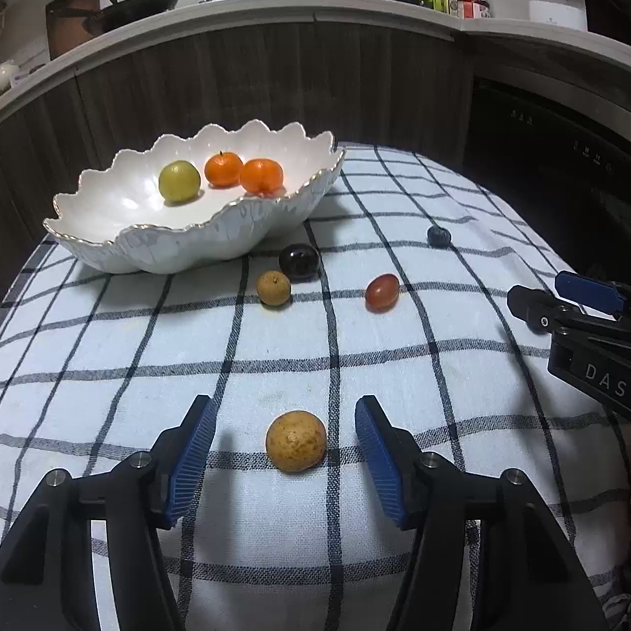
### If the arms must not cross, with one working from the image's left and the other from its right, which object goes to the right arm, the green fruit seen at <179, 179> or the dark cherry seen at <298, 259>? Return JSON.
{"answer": "the dark cherry"}

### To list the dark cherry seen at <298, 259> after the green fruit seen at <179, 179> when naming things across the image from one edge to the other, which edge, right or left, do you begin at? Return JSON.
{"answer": "left"}

